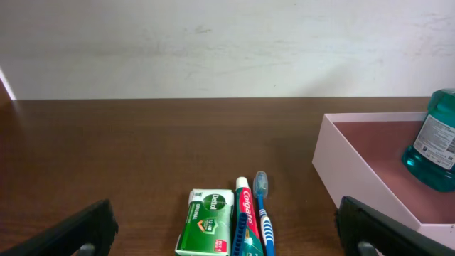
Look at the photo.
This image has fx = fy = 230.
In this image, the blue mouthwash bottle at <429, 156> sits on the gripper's right.
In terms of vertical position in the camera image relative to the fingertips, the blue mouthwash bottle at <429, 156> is further up.
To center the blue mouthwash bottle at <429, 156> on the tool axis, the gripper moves 28.9 centimetres to the right and 10.9 centimetres down.
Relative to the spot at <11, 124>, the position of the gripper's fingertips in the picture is lower.
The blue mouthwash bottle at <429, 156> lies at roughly 32.8 centimetres from the camera.
